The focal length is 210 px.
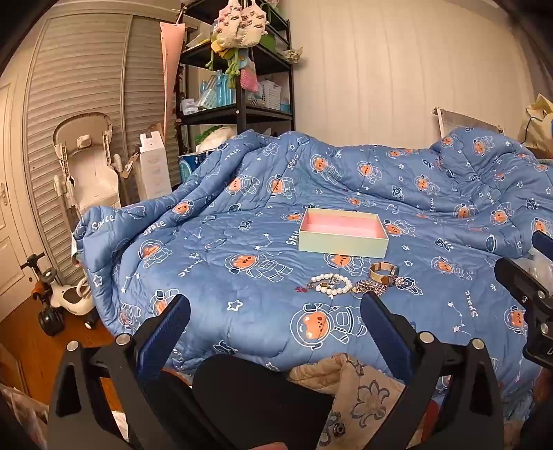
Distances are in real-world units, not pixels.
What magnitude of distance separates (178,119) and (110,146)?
66.3cm

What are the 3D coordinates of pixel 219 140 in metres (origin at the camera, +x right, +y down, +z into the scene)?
(-0.293, -0.480, 1.002)

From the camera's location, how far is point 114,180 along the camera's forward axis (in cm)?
108.9

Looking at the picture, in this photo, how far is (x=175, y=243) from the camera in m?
0.49

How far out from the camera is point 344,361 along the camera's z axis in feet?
0.61

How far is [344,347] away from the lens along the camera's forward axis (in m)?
0.24

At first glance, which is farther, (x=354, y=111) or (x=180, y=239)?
(x=354, y=111)

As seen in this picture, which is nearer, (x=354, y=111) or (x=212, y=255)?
(x=212, y=255)

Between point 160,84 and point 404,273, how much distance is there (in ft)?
7.33

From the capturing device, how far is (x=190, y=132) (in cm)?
196.4

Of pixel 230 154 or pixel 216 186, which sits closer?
pixel 216 186

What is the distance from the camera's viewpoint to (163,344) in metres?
0.08

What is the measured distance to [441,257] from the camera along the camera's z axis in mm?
398

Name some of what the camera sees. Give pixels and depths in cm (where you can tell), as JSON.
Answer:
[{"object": "beige band", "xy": [384, 272]}, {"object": "blue space-print quilt", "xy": [242, 249], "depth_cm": 46.9}, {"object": "black shelf rack", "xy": [240, 93], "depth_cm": 86.4}, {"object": "pearl bracelet", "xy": [330, 284]}, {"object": "baby chair", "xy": [90, 166]}, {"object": "ride-on toy", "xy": [66, 298]}]

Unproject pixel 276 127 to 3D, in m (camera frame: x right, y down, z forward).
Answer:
(0.004, -0.891, 1.636)

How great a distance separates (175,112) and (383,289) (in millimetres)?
1370

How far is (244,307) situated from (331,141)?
1547 millimetres

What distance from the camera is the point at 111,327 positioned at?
34.1 cm
